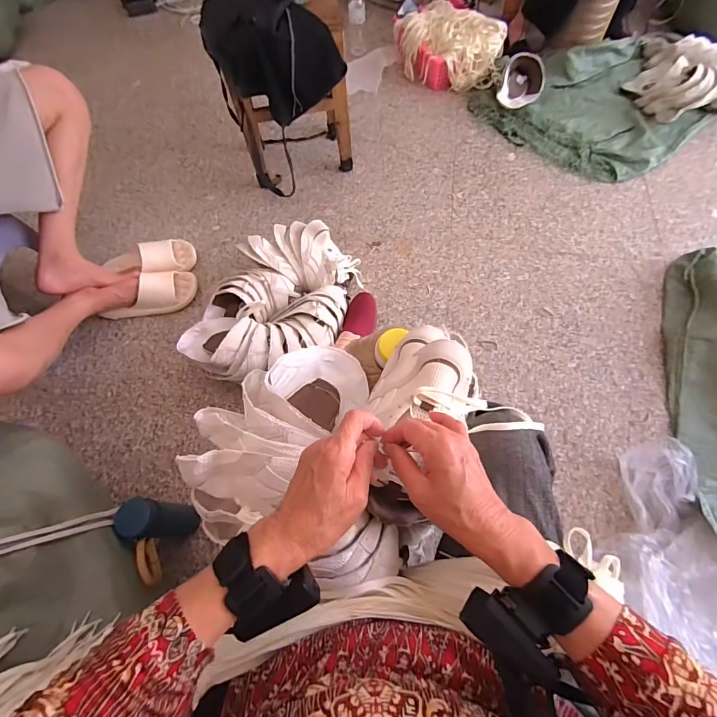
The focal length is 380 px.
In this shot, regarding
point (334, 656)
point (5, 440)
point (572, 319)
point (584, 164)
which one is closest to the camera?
point (334, 656)

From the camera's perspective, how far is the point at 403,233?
1143 millimetres

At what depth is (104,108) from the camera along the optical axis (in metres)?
1.511

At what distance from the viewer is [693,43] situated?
1303 mm

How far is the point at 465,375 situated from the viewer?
1.503 ft

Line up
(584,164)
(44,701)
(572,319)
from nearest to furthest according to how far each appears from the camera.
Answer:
(44,701) < (572,319) < (584,164)

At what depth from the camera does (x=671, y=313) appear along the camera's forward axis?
990mm

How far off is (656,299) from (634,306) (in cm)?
6.2

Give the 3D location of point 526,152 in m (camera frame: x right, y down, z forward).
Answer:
(0.563, -0.689, 1.258)

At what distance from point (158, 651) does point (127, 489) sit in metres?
0.714

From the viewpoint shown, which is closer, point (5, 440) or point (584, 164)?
point (5, 440)

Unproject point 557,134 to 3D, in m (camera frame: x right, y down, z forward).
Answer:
(0.670, -0.757, 1.264)

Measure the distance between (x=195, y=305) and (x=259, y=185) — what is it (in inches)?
18.23

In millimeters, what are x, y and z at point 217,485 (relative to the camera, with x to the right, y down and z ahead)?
(-154, 138, 419)

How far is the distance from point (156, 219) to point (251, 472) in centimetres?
108.1

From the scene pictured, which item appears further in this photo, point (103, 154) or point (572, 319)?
point (103, 154)

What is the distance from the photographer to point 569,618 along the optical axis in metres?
0.265

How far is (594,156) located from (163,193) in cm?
140.4

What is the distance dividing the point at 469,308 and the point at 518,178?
0.525 metres

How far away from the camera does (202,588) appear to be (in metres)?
0.280

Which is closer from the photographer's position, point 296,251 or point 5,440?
point 5,440

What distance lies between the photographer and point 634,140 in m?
1.249

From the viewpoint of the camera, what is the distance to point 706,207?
1.168 meters
